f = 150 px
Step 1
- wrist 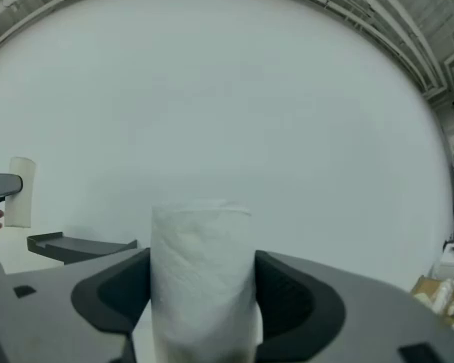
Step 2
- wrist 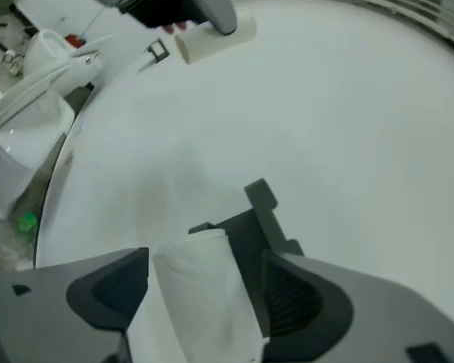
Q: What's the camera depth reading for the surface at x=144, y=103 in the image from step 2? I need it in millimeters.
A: 492 millimeters
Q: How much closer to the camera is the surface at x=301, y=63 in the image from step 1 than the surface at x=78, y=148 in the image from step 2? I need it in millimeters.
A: 193 millimeters
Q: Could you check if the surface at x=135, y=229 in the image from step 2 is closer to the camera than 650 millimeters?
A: yes
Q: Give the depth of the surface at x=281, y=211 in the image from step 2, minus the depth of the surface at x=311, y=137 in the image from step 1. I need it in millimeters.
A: -105 millimeters
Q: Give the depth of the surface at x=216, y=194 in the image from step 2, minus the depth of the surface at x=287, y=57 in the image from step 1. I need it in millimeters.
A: -74 millimeters
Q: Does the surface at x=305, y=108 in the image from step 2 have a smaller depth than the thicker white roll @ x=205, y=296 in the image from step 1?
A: no
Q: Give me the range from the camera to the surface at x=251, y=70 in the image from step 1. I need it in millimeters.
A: 314 millimeters
